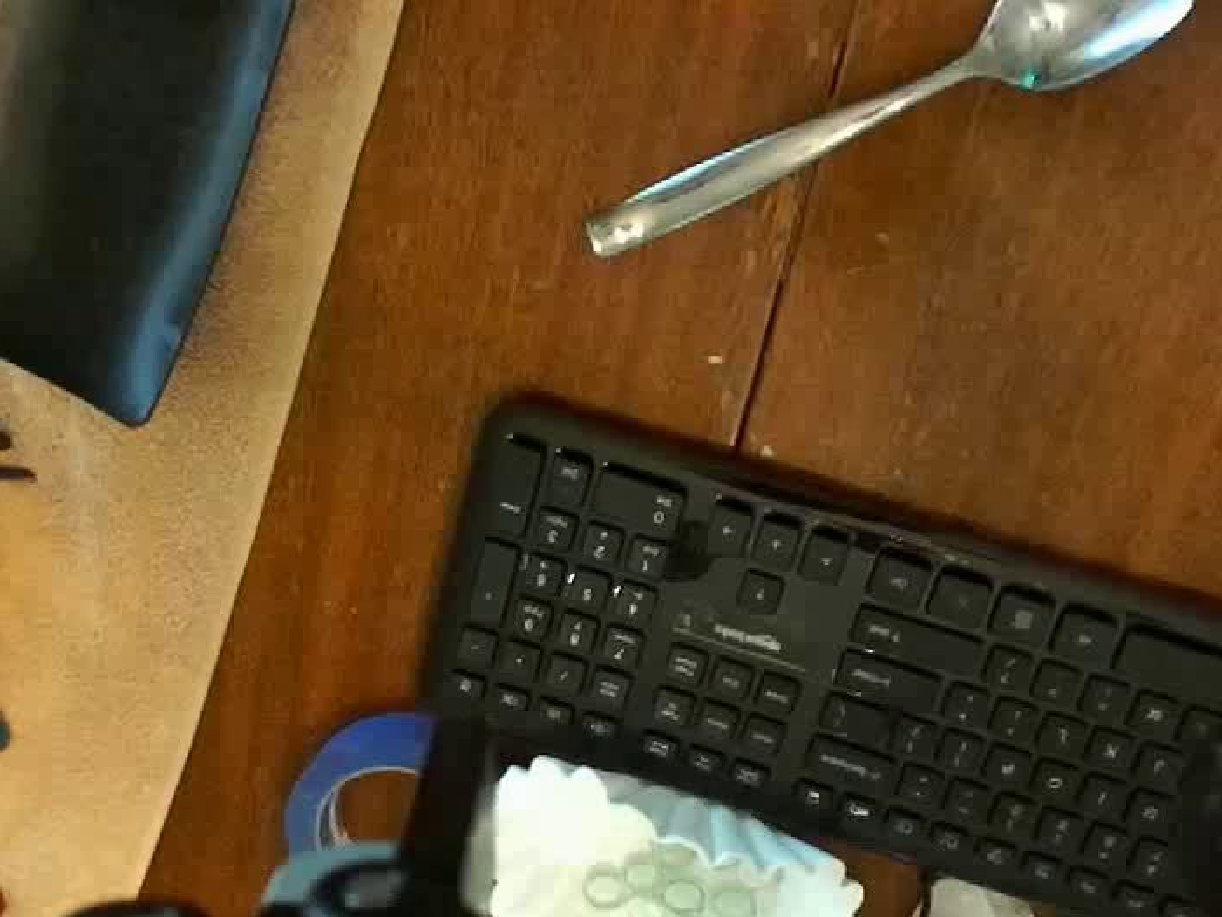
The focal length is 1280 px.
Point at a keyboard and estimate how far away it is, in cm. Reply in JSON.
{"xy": [942, 694], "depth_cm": 49.3}
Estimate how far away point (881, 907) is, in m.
0.55
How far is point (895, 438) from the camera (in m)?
0.48
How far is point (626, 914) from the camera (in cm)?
57.6
